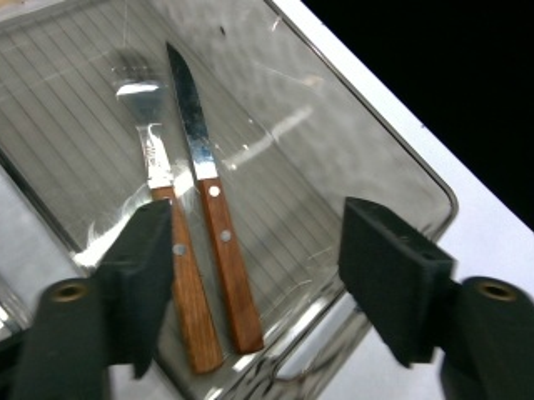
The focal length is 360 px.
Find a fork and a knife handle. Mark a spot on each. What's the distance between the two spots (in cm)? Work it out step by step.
Fork: pixel (141, 89), depth ≈ 23.8 cm
Knife handle: pixel (244, 319), depth ≈ 19.5 cm
Gap in the image plane ≈ 15.2 cm
Depth gap = 23.8 - 19.5 = 4.3 cm
Straight-line distance = √(gap in the image plane² + depth gap²) = √(15.2² + 4.3²) = 15.8 cm
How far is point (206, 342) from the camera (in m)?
0.19
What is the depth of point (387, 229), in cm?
8.5
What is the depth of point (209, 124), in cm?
24.3
